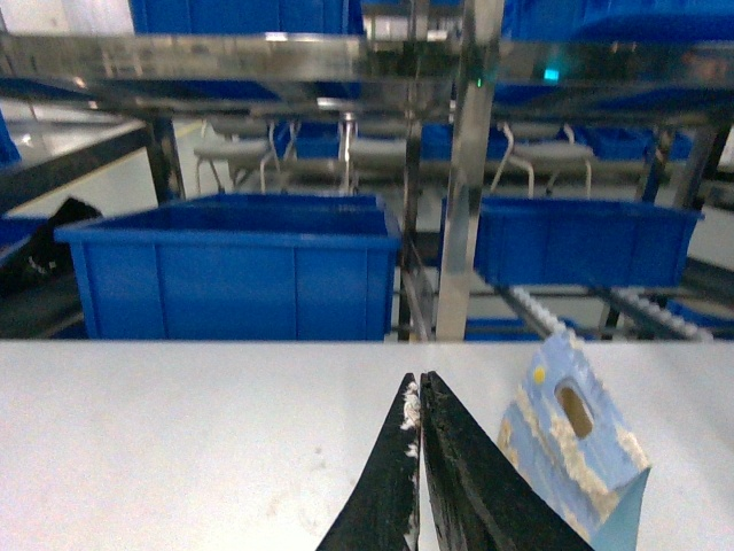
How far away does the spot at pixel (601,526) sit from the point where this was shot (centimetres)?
about 26.7 cm
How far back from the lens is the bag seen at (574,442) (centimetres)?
about 29.7 cm
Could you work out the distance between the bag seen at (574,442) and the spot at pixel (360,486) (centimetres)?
about 27.2 cm
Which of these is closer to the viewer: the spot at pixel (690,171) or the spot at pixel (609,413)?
the spot at pixel (609,413)
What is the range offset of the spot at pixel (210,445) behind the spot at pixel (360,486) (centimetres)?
about 37.9 cm
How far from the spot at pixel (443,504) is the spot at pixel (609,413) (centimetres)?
about 23.3 cm
